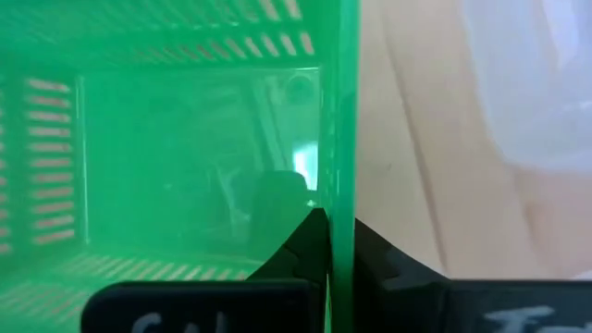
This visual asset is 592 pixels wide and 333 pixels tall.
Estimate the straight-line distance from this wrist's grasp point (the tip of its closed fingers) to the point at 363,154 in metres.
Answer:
0.066

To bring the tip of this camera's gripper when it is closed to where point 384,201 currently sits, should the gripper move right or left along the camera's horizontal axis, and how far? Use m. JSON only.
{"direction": "right", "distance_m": 0.036}

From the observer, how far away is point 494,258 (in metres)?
0.152

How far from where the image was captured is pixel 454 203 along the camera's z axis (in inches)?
6.15

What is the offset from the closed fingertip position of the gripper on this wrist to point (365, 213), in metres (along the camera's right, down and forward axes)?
(0.026, 0.005, 0.054)

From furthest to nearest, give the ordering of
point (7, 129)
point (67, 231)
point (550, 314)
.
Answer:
point (67, 231)
point (7, 129)
point (550, 314)

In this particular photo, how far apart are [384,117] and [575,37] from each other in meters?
0.101

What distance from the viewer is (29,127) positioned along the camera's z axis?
188mm

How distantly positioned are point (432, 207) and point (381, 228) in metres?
0.029

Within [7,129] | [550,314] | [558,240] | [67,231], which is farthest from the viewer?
[67,231]

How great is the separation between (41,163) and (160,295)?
0.723 feet

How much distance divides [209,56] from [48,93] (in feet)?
0.375

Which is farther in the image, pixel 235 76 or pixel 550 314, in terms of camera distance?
pixel 235 76

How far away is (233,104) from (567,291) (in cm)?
17.2

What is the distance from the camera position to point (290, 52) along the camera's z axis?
0.165 metres

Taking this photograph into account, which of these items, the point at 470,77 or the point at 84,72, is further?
the point at 84,72

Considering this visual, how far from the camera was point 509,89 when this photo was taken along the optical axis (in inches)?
6.04

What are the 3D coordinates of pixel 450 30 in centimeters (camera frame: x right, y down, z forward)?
(8.1, -7.4, 15.9)

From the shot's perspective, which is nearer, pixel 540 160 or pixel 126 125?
pixel 540 160

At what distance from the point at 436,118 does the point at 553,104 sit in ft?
0.187

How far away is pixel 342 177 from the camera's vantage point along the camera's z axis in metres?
0.077

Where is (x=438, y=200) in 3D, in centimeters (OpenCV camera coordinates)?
(7.4, 1.6, 15.7)

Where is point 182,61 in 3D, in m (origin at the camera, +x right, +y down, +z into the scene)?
(-0.070, -0.065, 0.179)

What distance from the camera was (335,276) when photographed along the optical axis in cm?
7.4

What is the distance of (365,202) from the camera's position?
16.3 cm

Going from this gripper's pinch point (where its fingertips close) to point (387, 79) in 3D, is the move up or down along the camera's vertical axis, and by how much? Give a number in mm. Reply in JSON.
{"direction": "up", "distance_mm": 69}

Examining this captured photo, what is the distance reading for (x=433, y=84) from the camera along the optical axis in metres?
0.160
